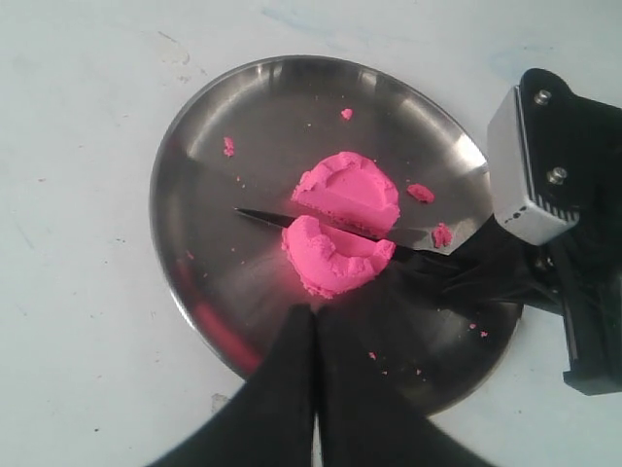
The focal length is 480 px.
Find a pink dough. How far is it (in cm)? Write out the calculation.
Position in the image: (333, 260)
Opposite edges: (282, 245), (375, 275)
Apparent size = √((375 − 282)² + (275 − 245)²) = 98 px
True size ≈ 6.1 cm
Distance = focal length × true size ÷ apparent size = 480 × 6.1 ÷ 98 = 29.9 cm
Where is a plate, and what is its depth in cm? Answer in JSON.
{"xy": [234, 282], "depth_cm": 28.7}
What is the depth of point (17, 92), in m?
0.309
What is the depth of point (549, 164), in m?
0.180
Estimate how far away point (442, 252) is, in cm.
33.9
